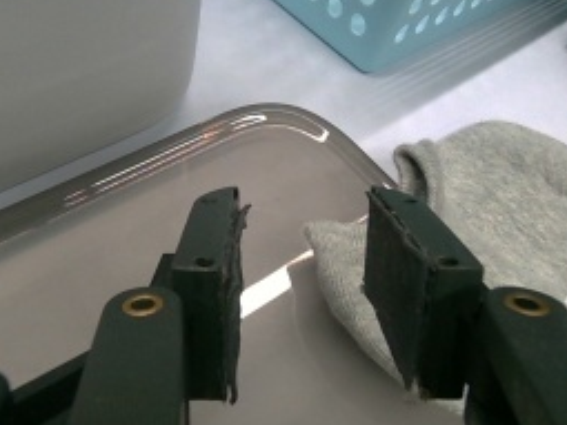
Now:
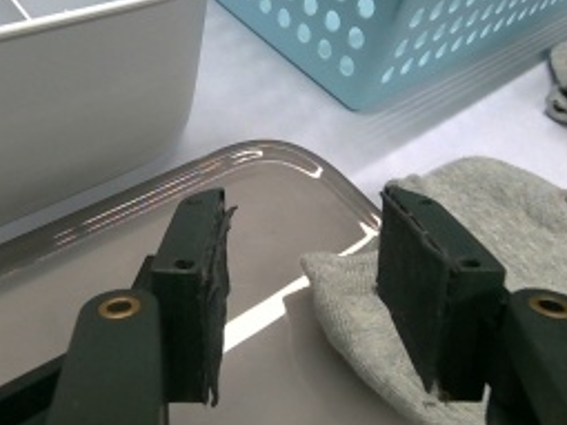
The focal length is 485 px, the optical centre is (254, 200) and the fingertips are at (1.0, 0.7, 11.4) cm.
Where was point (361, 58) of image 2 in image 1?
[373, 17]
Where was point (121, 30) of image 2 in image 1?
out of view
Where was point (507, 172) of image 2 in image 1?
[527, 137]
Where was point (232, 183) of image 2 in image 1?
[236, 148]
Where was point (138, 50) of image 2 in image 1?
[132, 5]
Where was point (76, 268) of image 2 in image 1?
[89, 229]
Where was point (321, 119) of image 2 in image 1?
[330, 81]
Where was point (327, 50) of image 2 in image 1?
[338, 8]
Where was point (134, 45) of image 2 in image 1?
[127, 0]
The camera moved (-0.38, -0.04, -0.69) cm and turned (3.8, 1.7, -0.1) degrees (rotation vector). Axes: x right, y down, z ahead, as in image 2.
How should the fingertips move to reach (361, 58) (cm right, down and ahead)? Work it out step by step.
In image 1: (373, 17)
Lens distortion: small
Corrected for the turn = (373, 17) rotated by (-3.8, -1.7, 0.1) degrees = (356, 54)
Disparity in x = 356 - 361 = -5 px, too small to triangulate
Estimated depth ≈ 22.0 cm
Right of the camera = (x - centre x) * depth / focal length = (361 - 254) * 22.0 / 485 = 4.9 cm
Down from the camera = (y - centre y) * depth / focal length = (58 - 200) * 22.0 / 485 = -6.4 cm
Offset = (right, down, depth) - fingertips = (4.9, -6.4, 22.0) - (1.0, 0.7, 11.4) = (3.9, -7.1, 10.6) cm
Between the fingers? no
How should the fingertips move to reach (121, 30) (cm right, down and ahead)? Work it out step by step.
In image 1: out of view, so can't triangulate
Estimated depth ≈ 13.5 cm
Right of the camera = (x - centre x) * depth / focal length = (121 - 254) * 13.5 / 485 = -3.7 cm
Down from the camera = (y - centre y) * depth / focal length = (30 - 200) * 13.5 / 485 = -4.7 cm
Offset = (right, down, depth) - fingertips = (-3.7, -4.7, 13.5) - (1.0, 0.7, 11.4) = (-4.7, -5.4, 2.1) cm
Between the fingers? no
